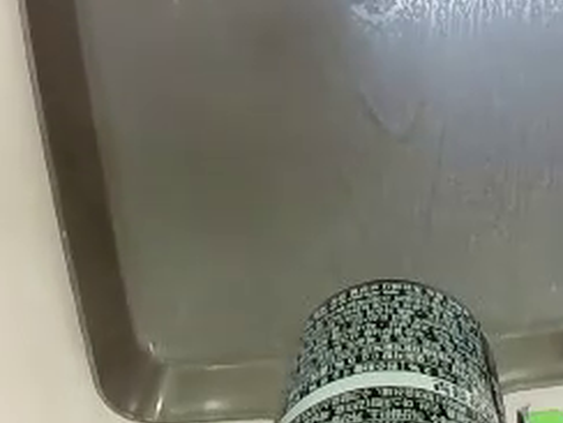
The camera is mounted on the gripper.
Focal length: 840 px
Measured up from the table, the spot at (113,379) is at 25 mm.
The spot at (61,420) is 0 mm above the table.
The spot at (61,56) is 17 mm above the table.
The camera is 382 mm above the table.
